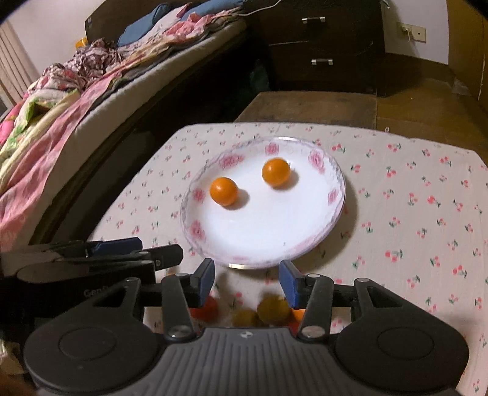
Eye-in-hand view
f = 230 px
need width of the yellow fruit located at (224, 191)
In mm, please. Tell me briefly.

34 mm wide.

Which has more distance from the camera: the dark drawer chest located at (316, 44) or the yellow fruit located at (224, 191)? Answer in a sentence.

The dark drawer chest is further away.

Tell me the distance from the viewpoint to the white floral dish located at (270, 226). In mm, please. Tell me briefly.

Estimated at 247 mm.

